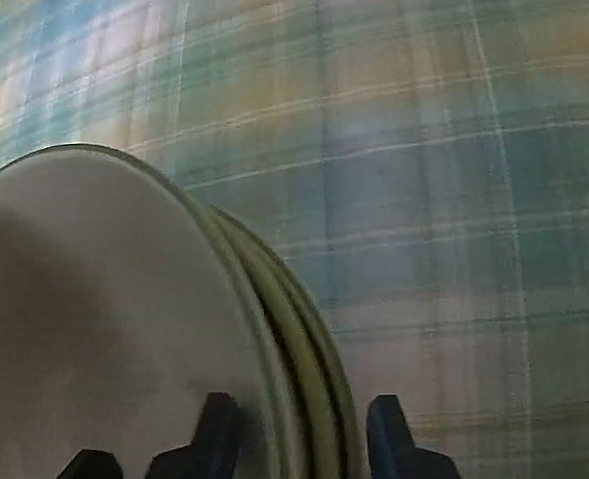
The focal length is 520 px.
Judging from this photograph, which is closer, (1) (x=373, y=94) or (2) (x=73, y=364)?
(2) (x=73, y=364)

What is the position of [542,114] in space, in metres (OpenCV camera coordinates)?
(0.084, -0.044, 0.157)

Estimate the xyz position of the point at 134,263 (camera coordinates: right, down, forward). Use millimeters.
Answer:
(-38, 5, 119)

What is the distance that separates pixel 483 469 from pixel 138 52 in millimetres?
237

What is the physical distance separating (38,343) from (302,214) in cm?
9.8

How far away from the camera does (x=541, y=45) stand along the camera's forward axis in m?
0.163

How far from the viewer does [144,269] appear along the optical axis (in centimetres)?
12.0

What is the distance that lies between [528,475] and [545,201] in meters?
0.086

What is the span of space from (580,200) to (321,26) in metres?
0.122

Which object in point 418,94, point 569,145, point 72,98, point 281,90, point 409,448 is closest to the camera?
point 409,448

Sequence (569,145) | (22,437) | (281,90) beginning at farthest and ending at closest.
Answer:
(281,90), (569,145), (22,437)

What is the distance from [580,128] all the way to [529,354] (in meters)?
0.077

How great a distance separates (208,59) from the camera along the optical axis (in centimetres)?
21.9

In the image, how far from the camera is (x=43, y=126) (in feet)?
0.845

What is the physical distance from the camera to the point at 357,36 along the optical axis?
0.631 ft

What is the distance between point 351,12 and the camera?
0.646 ft

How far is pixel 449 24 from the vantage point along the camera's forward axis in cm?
17.9

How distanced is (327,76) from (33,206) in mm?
123

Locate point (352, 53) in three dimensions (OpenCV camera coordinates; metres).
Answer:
(0.022, -0.073, 0.191)

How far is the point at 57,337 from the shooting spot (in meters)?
0.134

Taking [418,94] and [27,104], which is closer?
[418,94]

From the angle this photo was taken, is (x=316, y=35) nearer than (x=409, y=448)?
No

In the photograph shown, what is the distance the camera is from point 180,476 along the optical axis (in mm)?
84
